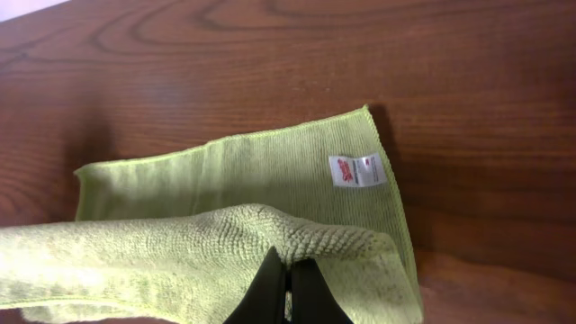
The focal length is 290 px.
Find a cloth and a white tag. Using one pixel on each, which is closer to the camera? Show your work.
Cloth: pixel (183, 184), depth ≈ 25.5 cm
White tag: pixel (356, 172), depth ≈ 20.1 cm
Comparison: 20.1 < 25.5
Closer to the camera: white tag
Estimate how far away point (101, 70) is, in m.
0.376
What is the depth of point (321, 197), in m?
0.204
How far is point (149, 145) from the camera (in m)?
0.292
